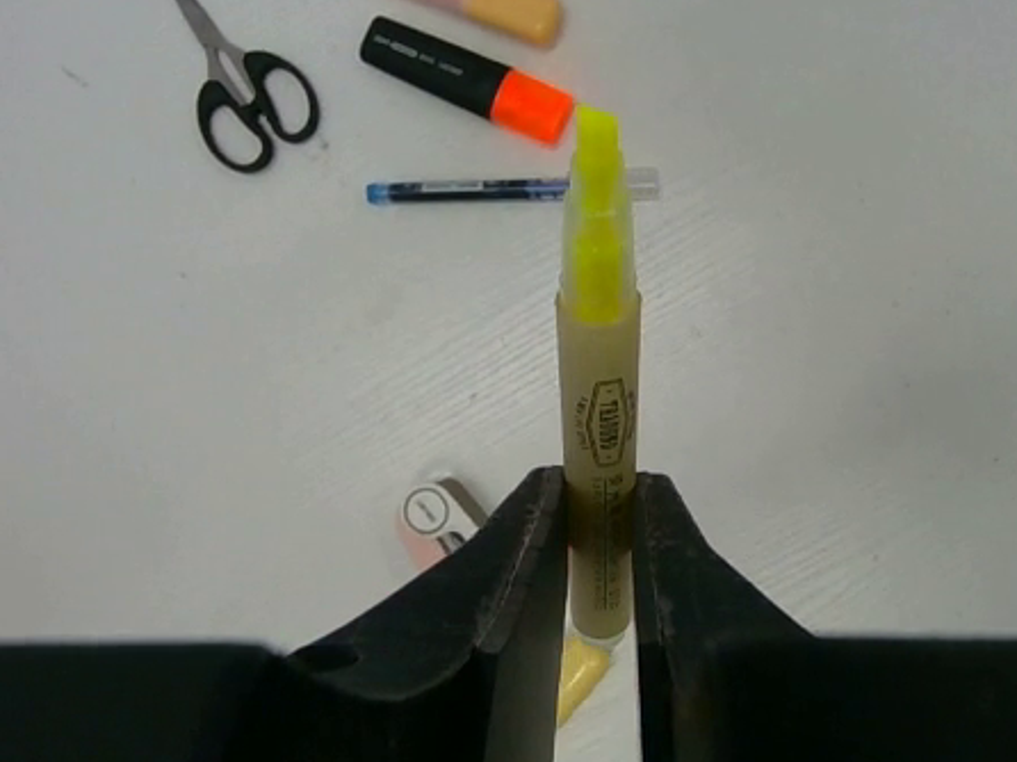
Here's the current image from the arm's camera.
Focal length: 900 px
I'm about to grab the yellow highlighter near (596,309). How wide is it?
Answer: 1.0 cm.
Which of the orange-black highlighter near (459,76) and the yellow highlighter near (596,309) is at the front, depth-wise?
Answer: The yellow highlighter.
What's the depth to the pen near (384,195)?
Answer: 43.1 cm.
